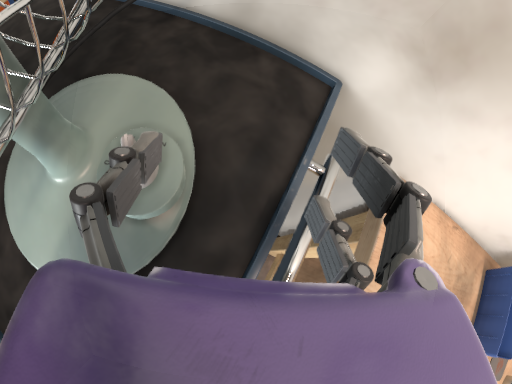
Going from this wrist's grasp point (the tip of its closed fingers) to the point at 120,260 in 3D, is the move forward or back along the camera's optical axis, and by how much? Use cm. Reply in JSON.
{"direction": "back", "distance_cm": 8.3}

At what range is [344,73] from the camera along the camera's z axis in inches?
9.93

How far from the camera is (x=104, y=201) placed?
92 mm

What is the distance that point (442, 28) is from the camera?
13.8 cm

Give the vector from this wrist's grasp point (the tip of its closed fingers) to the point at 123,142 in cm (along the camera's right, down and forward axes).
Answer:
(-7.8, -1.7, -0.9)

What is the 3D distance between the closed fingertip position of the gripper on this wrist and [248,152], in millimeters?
79

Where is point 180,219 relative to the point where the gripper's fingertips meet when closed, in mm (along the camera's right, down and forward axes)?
(-53, 37, 40)

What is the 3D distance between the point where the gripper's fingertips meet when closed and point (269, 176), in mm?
76

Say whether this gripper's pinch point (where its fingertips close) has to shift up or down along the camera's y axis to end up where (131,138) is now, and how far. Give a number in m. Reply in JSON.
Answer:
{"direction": "up", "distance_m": 0.020}

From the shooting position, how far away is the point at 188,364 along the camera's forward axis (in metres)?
0.02

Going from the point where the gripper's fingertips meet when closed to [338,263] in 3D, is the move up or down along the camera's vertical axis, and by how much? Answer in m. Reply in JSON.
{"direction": "down", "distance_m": 0.054}

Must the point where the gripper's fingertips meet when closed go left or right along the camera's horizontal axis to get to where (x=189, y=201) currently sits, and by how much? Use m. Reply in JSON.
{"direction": "left", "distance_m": 0.049}

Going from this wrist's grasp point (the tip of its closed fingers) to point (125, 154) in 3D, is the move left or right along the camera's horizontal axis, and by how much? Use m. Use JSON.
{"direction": "left", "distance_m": 0.058}

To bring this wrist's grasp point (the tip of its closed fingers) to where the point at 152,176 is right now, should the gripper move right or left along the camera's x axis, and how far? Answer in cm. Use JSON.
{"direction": "left", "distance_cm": 6.4}

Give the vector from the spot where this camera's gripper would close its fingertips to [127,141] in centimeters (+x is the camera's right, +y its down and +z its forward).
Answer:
(-7.5, -1.7, -0.8)

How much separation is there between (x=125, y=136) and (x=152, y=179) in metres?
0.04

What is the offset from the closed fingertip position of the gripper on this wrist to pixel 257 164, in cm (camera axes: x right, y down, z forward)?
(0.9, -1.0, 7.4)

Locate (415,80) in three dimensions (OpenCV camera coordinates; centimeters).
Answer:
(17.6, -12.3, 20.6)
